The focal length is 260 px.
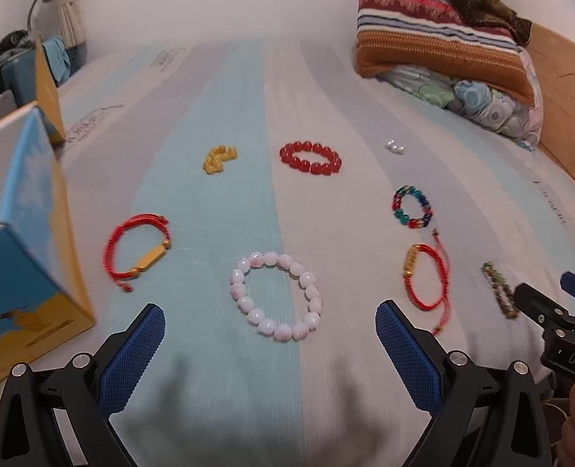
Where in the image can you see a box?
[13,279]

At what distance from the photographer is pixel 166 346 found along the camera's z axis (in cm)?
15.4

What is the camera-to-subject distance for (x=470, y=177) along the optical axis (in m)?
0.363

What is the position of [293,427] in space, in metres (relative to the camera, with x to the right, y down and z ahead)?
(0.006, 0.123, 0.131)

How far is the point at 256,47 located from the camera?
33.64 inches

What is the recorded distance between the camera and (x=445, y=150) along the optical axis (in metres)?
0.418

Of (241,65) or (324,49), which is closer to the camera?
(241,65)

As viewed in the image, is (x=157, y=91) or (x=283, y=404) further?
(x=157, y=91)

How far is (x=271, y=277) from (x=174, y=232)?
0.320ft

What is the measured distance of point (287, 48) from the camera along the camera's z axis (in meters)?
0.862

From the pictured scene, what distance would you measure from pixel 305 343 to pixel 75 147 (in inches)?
17.88

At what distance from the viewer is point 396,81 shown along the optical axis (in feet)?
2.431

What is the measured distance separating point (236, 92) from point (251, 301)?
0.491 meters

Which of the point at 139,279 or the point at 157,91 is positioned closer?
the point at 139,279

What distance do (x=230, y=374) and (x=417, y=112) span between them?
0.723 metres

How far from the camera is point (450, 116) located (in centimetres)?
64.8

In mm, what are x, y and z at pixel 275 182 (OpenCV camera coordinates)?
(-12, -56, 280)

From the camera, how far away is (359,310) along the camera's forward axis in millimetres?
190
